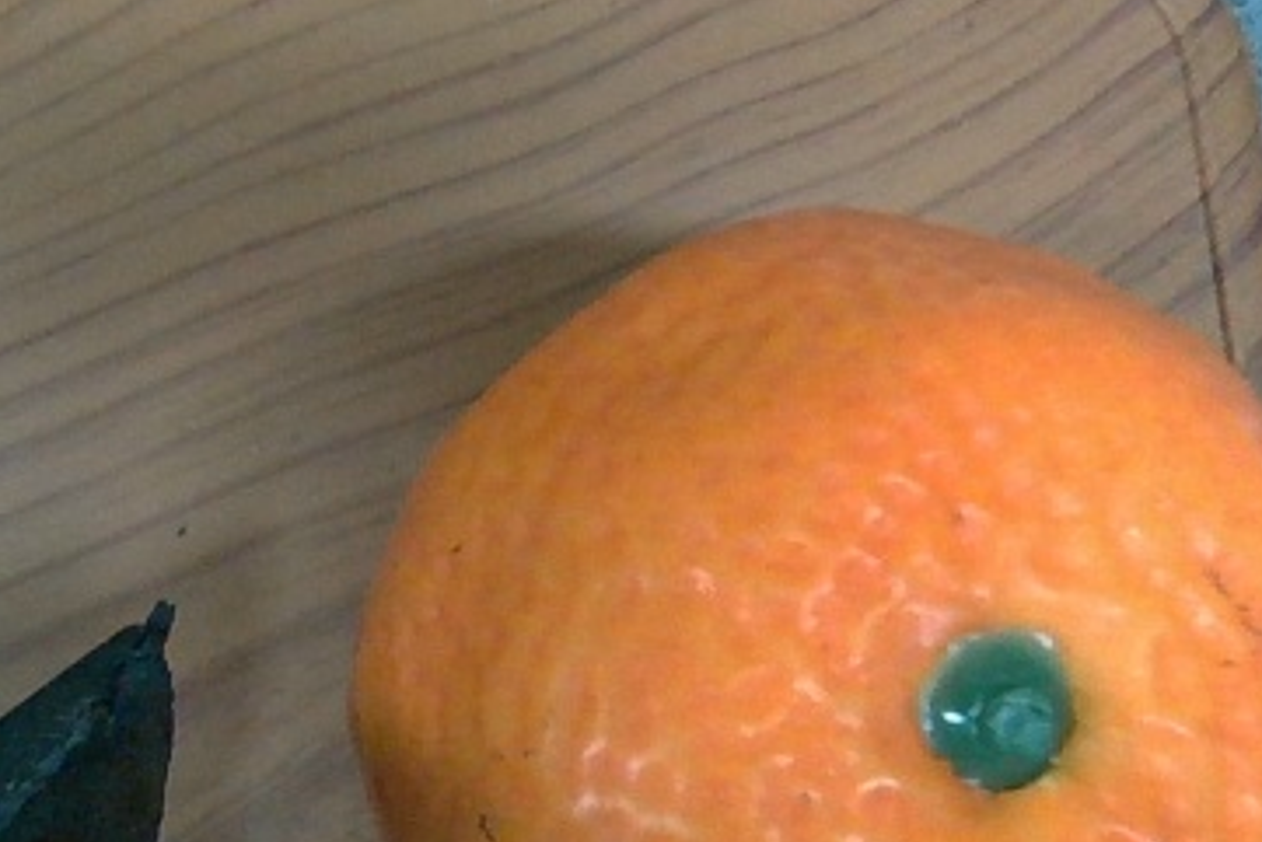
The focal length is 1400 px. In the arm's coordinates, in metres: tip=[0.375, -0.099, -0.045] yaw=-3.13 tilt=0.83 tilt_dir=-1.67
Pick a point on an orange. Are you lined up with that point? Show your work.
Orange: at (847, 480)
Where the gripper would land, going straight down: (751, 687)
Error right in the picture: about -0.002 m
Error up in the picture: about 0.008 m
Picture right, in the arm's axes = (cos(yaw), sin(yaw)) = (cos(-3.13), sin(-3.13)) = (-1.000, -0.012)
Picture up, in the arm's axes = (-sin(yaw), cos(yaw)) = (0.012, -1.000)
Move = error right * picture right + error up * picture up = -0.002 * (-1.000, -0.012) + 0.008 * (0.012, -1.000) = (0.002, -0.008) m
Target = tip + move = (0.375, -0.099) + (0.002, -0.008) = (0.377, -0.107) m
Length of the move = sqrt(0.002^2 + (-0.008)^2) = 0.008 m
Lined up (within 0.02 m)? 0.008 < 0.02, so yes
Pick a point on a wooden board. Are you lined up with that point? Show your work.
Wooden board: at (8, 256)
Where the gripper would land, going straight down: (751, 687)
Error right in the picture: about -0.067 m
Error up in the picture: about 0.046 m
Picture right, in the arm's axes = (cos(yaw), sin(yaw)) = (cos(-3.13), sin(-3.13)) = (-1.000, -0.012)
Picture up, in the arm's axes = (-sin(yaw), cos(yaw)) = (0.012, -1.000)
Move = error right * picture right + error up * picture up = -0.067 * (-1.000, -0.012) + 0.046 * (0.012, -1.000) = (0.068, -0.045) m
Target = tip + move = (0.375, -0.099) + (0.068, -0.045) = (0.443, -0.144) m
Length of the move = sqrt(0.068^2 + (-0.045)^2) = 0.082 m
Lined up (within 0.02 m)? 0.082 >= 0.02, so no
